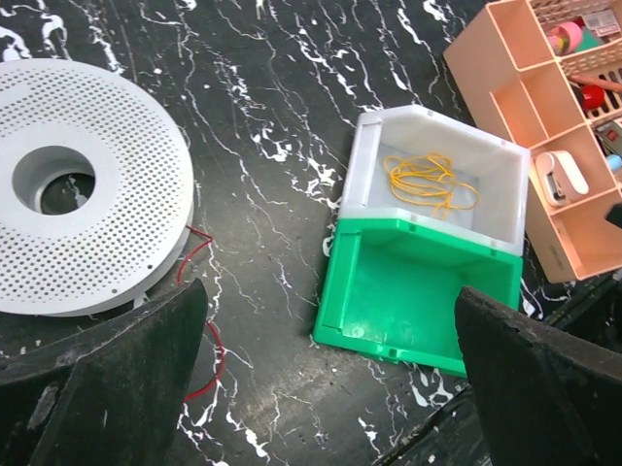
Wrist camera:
Going straight from the white perforated spool near [21, 261] to the white bin near [405, 131] covers 35.8 cm.
At full length, the white bin measures close to 18.5 cm.
The estimated depth of the white bin from the camera is 44.6 cm.
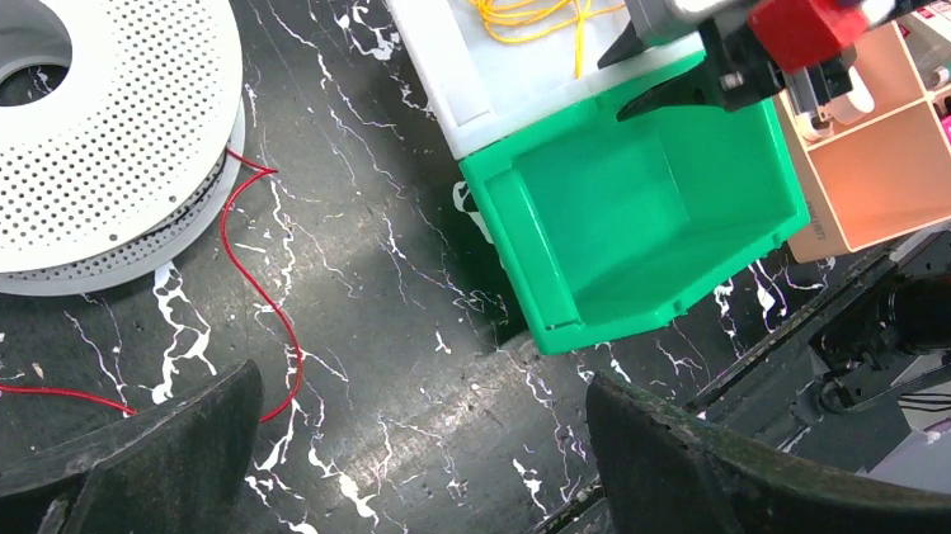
Going straight from the white perforated spool near [39, 180] to the green bin near [634, 208] covers 33.6 cm.
The estimated depth of the white perforated spool near [39, 180] from the camera is 23.0 cm.
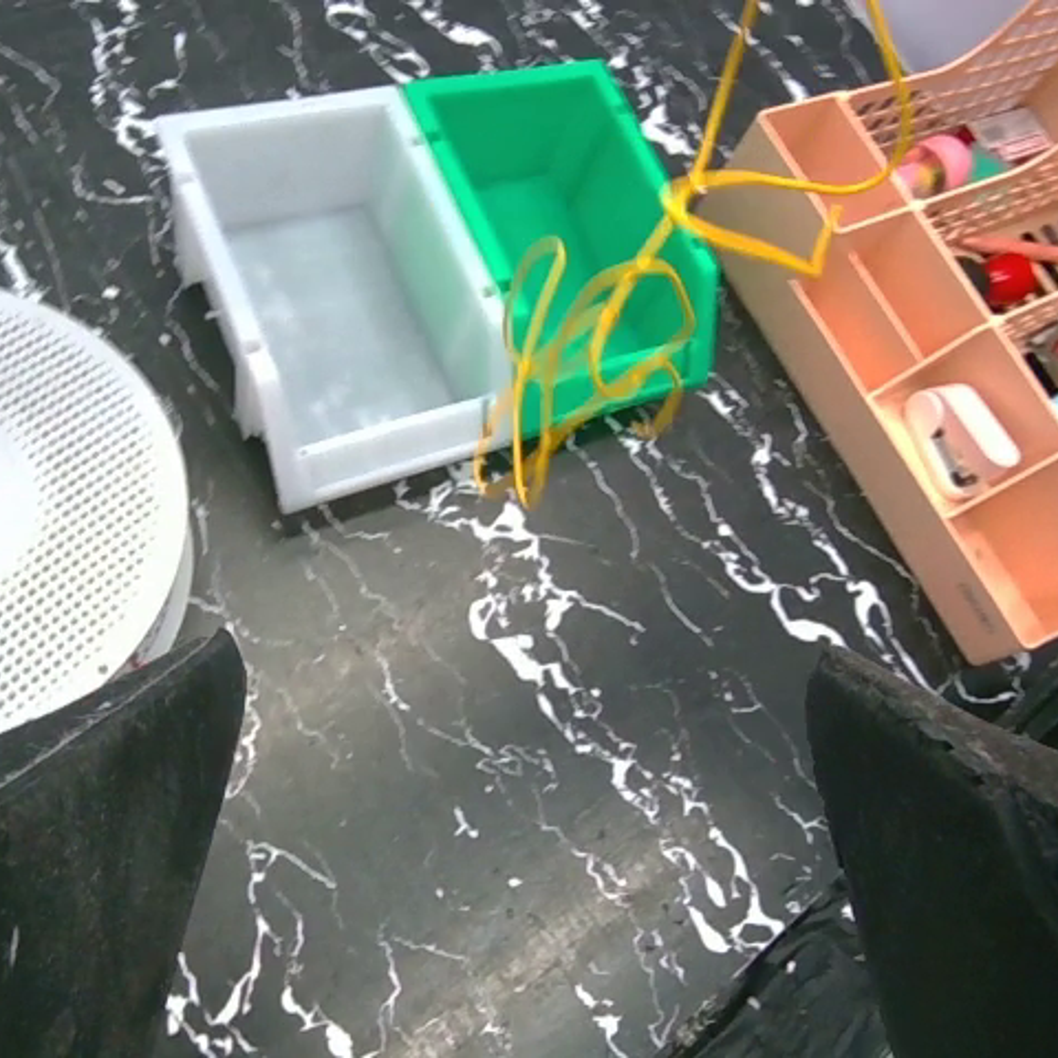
The estimated depth of the white bin from the camera is 51.5 cm.
